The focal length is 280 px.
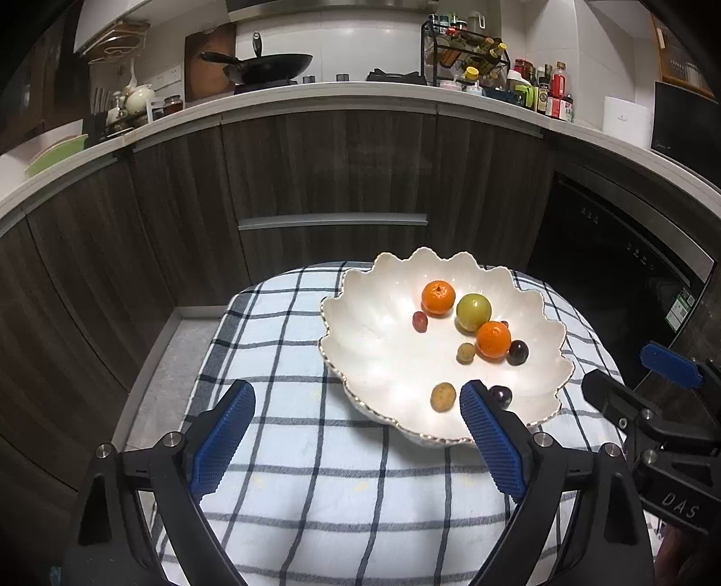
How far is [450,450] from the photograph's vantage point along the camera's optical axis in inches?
9.26

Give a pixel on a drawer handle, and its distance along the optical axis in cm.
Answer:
[334, 221], 79.2 cm

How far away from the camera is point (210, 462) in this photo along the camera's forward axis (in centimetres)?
6.7

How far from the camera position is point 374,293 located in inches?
14.19

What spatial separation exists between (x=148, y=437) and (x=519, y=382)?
3.275ft

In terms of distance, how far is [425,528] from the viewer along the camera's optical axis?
0.175 metres

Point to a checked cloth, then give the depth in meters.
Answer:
(325, 473), 0.218 meters

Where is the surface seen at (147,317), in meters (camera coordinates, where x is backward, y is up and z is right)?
(-0.796, -0.038, -0.764)

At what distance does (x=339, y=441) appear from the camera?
0.803 feet

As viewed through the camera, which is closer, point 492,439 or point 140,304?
point 492,439

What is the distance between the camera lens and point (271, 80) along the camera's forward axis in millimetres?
667

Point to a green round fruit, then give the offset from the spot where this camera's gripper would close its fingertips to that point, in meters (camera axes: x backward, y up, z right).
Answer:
(473, 312), offset (-0.192, 0.028, 0.144)

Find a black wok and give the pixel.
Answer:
[271, 66]

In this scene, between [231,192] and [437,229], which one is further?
[437,229]

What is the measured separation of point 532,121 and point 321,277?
2.485ft

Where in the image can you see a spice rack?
[464, 52]

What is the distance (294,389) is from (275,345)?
7.0cm

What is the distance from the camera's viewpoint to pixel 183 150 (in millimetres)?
603

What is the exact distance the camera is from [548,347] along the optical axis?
27.1cm

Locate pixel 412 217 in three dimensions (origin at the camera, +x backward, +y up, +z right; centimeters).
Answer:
(-79.5, 27.2, 16.6)

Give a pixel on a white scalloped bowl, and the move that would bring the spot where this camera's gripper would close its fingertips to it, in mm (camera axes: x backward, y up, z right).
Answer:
(361, 334), offset (-199, 2, 5)

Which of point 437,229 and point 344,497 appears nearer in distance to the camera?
point 344,497

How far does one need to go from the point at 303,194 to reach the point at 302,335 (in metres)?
0.539
